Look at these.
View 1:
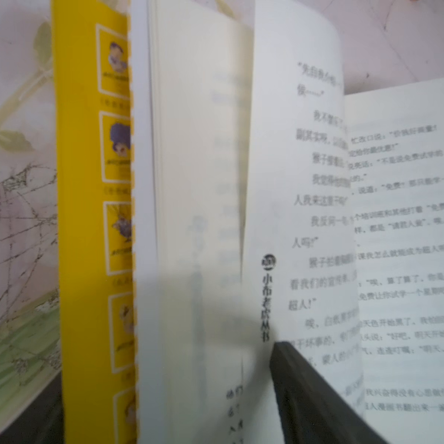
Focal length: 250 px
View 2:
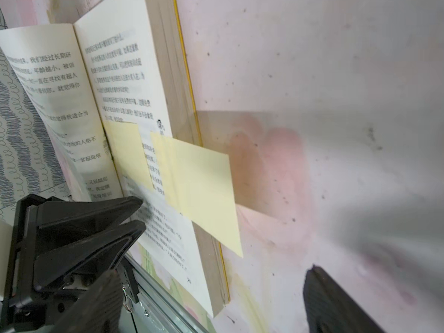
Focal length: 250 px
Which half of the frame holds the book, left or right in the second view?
left
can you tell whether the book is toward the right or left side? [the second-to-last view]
right
